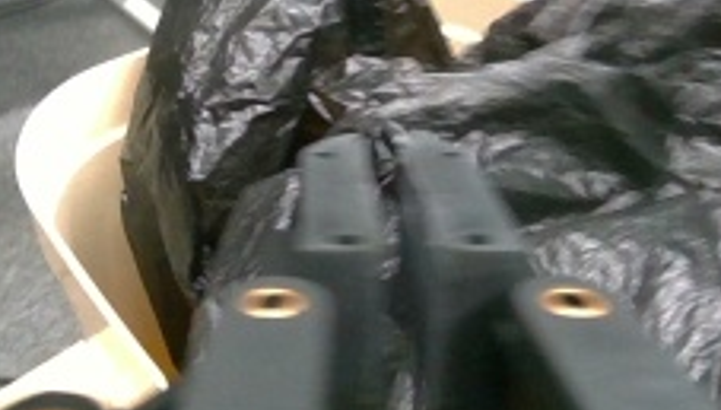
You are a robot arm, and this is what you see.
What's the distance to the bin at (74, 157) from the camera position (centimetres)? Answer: Approximately 15.9 centimetres.
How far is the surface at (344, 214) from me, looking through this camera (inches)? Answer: It's about 3.4 inches away.
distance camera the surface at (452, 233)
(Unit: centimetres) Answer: That's 8.2 centimetres.
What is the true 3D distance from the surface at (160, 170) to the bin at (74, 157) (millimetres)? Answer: It comes to 21 millimetres.
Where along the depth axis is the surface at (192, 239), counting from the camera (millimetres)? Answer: 154 millimetres.
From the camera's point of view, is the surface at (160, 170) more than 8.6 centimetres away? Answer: Yes.
